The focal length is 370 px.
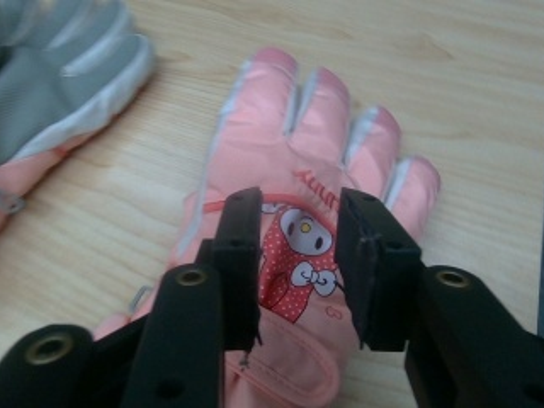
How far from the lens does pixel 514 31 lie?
0.845 feet

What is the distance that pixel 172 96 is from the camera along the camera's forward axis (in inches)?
9.06

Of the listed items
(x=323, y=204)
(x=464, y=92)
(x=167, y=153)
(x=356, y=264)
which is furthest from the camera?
(x=464, y=92)

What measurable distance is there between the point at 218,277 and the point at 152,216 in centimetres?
13.1

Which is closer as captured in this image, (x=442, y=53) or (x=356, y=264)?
(x=356, y=264)

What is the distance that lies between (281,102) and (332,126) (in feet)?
0.087

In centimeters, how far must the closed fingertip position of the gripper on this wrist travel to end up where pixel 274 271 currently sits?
2.4

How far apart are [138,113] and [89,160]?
0.042 m

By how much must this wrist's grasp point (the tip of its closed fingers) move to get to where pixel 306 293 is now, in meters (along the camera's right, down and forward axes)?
(0.006, 0.024, 0.013)

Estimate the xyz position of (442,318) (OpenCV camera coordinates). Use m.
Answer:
(0.028, 0.019, 0.061)

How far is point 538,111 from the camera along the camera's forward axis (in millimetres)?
224

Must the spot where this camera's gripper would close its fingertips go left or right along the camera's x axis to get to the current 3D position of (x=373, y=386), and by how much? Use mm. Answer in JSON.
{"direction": "right", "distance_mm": 36}

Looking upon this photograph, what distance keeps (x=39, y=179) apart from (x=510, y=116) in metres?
0.275

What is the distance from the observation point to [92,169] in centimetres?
20.5

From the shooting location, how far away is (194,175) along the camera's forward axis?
20.2 centimetres

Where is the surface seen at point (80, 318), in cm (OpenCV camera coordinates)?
(-8.8, 5.3, 16.6)

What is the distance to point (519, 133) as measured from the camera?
0.216m

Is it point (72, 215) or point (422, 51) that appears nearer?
point (72, 215)

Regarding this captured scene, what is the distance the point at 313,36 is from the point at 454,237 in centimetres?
16.2

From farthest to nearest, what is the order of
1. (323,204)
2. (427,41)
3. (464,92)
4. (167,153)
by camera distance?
1. (427,41)
2. (464,92)
3. (167,153)
4. (323,204)

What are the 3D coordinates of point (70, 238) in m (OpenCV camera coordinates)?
(-0.103, 0.018, 0.185)

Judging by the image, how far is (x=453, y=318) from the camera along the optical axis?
0.198 ft

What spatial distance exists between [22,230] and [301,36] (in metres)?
0.209

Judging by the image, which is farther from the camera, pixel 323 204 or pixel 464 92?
pixel 464 92

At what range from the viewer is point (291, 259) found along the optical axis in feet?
0.439

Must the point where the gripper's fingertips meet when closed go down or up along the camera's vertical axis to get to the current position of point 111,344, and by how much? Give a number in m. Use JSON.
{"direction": "down", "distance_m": 0.018}

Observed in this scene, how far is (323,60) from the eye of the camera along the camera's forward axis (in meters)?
0.244
